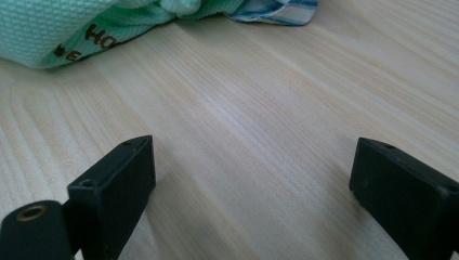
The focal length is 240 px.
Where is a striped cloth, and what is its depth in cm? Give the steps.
Location: (277, 12)
Edge pixels: (232, 13), (313, 13)
Span in pixels = 313 - 232 = 81 px
Real span: about 5.1 cm
Depth = focal length * real span / span in pixels = 240 * 5.1 / 81 = 15.1 cm
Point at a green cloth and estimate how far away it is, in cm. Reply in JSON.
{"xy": [56, 30], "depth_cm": 11.4}
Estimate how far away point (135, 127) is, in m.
0.115
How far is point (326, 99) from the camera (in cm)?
12.3
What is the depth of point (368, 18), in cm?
15.3
